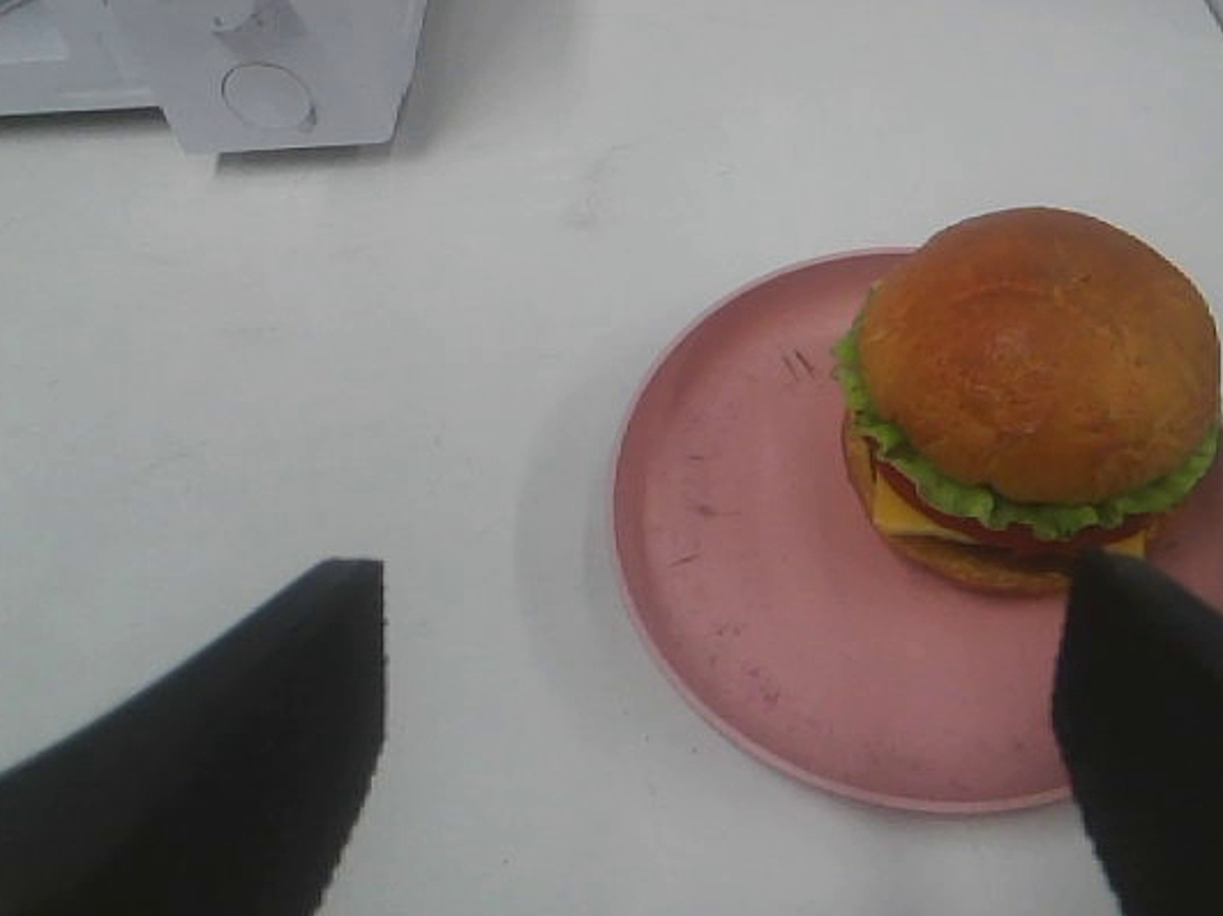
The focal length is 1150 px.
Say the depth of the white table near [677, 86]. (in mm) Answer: 561 mm
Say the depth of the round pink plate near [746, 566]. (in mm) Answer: 383 mm
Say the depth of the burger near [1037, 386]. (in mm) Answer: 319 mm
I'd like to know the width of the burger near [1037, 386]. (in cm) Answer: 10.7 cm
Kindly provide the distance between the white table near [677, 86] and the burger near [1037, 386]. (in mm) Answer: 298 mm
